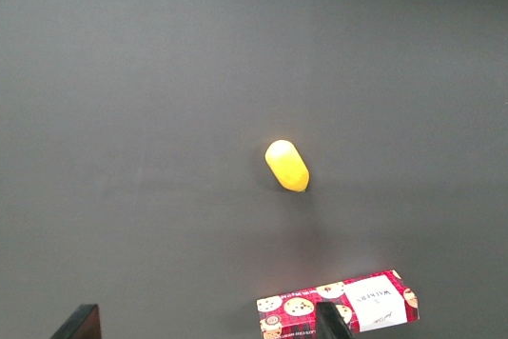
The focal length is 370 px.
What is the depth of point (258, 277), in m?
0.620
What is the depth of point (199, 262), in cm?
61.5
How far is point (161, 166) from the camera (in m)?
0.581
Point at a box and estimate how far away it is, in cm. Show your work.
Location: (372, 302)
Opposite edges: (259, 326), (413, 293)
Span in the image = sqrt((413 - 259)**2 + (326 - 293)**2) = 157 px
Actual span ~ 25.2 cm
Depth = focal length * actual span / span in the image = 370 * 25.2 / 157 = 59.4 cm
